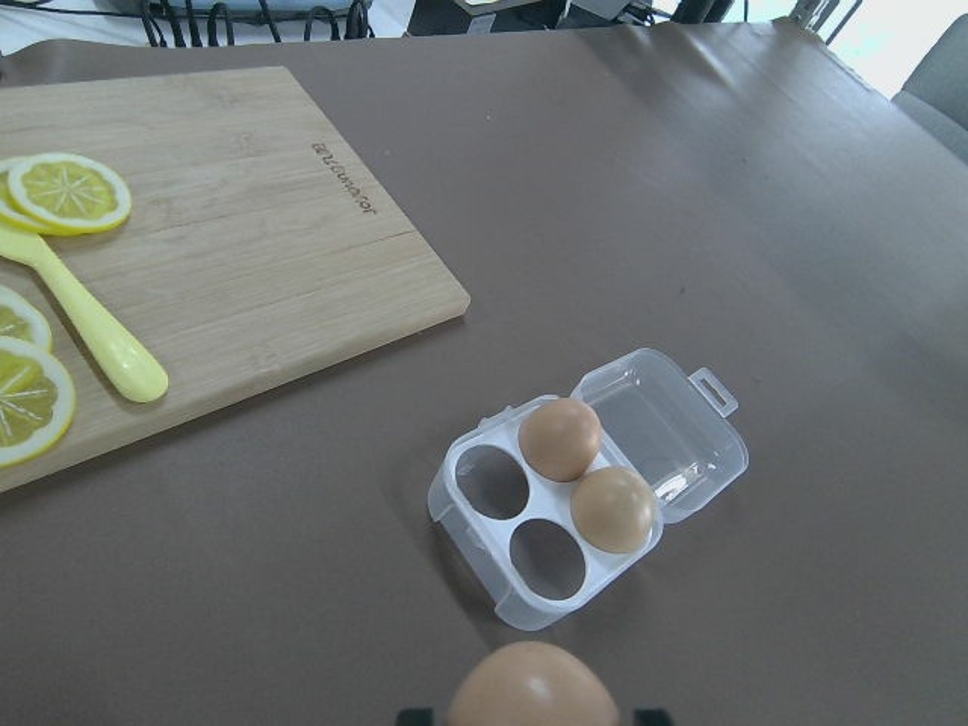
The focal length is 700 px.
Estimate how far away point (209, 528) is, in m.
0.322
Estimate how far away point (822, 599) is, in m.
0.436
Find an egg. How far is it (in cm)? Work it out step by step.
Position in the image: (530, 684)
Edges: (462, 683), (602, 683)
Size in pixels = 602 - 462 = 140 px
True size ≈ 3.6 cm
Depth = focal length * true size / size in pixels = 700 * 3.6 / 140 = 18.0 cm
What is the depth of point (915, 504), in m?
0.529
